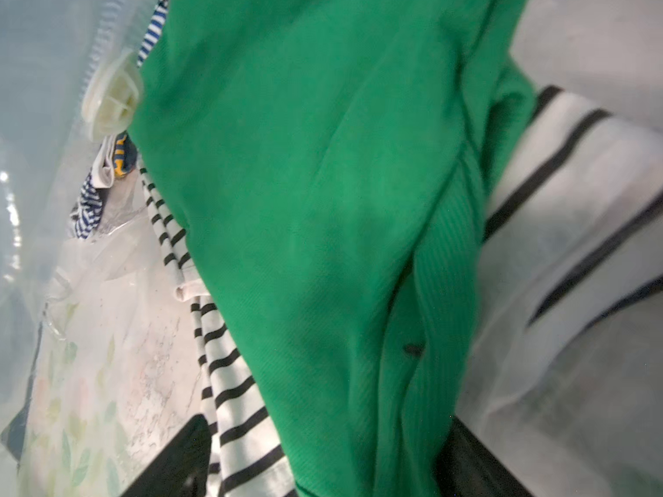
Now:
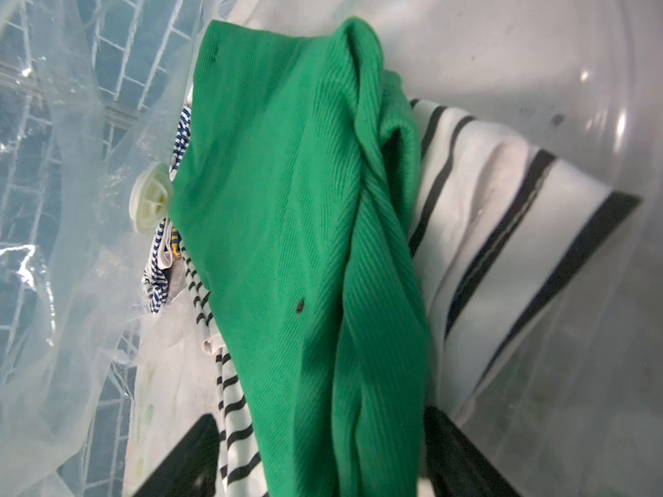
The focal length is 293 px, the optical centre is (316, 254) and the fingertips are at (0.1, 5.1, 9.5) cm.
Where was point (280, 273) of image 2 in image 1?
[304, 227]
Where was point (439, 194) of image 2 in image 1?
[540, 184]
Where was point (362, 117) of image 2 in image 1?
[478, 70]
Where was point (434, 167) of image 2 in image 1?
[537, 151]
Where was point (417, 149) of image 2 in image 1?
[522, 126]
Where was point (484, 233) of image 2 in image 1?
[600, 237]
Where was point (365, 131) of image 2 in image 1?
[478, 88]
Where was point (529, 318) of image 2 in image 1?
[598, 321]
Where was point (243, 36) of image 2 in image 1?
out of view
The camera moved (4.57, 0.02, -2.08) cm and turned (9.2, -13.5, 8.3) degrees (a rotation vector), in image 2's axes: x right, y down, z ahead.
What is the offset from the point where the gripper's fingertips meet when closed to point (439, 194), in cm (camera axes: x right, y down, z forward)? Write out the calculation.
Match in image 1: (540, 184)
Lens distortion: small
Corrected for the turn = (540, 184) rotated by (-9.2, 13.5, -8.3) degrees = (650, 178)
Parallax in x = 650 - 439 = 211 px
Pixels from centre = 650 - 316 = 334 px
Depth = (focal length * move right - pixels from centre * move ahead) / parallax = (293 * 4.57 - 334 * (-2.08)) / 211 = (1339.01 - (-694.72)) / 211 = 2033.73 / 211 = 9.6 cm
Right of the camera ≈ 4.0 cm
Down from the camera ≈ -1.8 cm
Offset = (right, down, depth) - fingertips = (4.0, -1.8, 9.6) - (0.1, 5.1, 9.5) = (3.9, -6.9, 0.1) cm
Between the fingers? no
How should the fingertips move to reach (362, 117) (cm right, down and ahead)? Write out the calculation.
Match in image 1: (478, 70)
Lens distortion: small
Corrected for the turn = (478, 70) rotated by (-9.2, 13.5, -8.3) degrees = (532, 80)
Parallax in x = 532 - 362 = 170 px
Pixels from centre = 532 - 316 = 216 px
Depth = (focal length * move right - pixels from centre * move ahead) / parallax = (293 * 4.57 - 216 * (-2.08)) / 170 = (1339.01 - (-449.28)) / 170 = 1788.29 / 170 = 10.5 cm
Right of the camera ≈ 1.6 cm
Down from the camera ≈ -4.6 cm
Offset = (right, down, depth) - fingertips = (1.6, -4.6, 10.5) - (0.1, 5.1, 9.5) = (1.5, -9.7, 1.0) cm
Between the fingers? no
